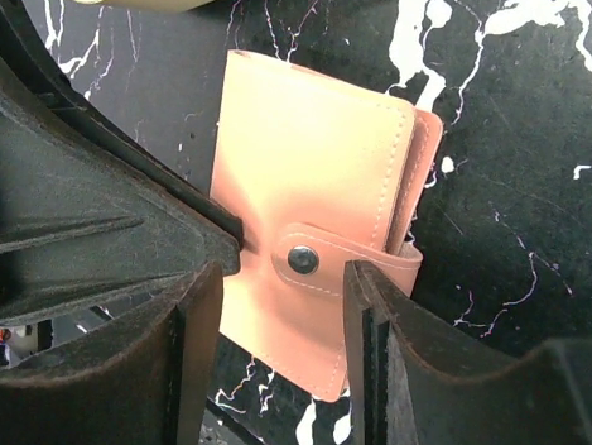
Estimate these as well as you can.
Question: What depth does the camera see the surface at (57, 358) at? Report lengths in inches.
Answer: 3.0 inches

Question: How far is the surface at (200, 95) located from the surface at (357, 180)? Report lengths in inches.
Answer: 3.6 inches

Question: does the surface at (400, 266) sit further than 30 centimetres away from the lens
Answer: no

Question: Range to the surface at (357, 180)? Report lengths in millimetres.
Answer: 145 millimetres

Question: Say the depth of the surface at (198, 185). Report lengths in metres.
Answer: 0.215 metres

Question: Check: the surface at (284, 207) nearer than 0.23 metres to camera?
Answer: yes

